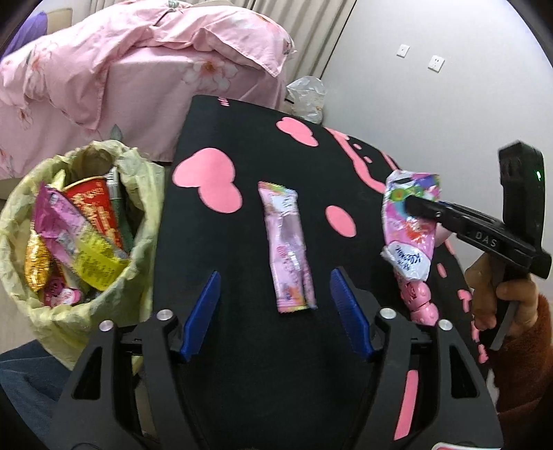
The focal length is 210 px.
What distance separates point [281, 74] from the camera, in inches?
15.8 inches

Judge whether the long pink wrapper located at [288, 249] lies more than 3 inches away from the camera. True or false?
true

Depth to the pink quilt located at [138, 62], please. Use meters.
0.267 meters

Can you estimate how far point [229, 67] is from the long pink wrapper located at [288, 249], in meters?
0.367 meters

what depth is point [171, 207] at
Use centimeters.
15.8 centimeters

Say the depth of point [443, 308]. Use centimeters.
21.6 centimeters

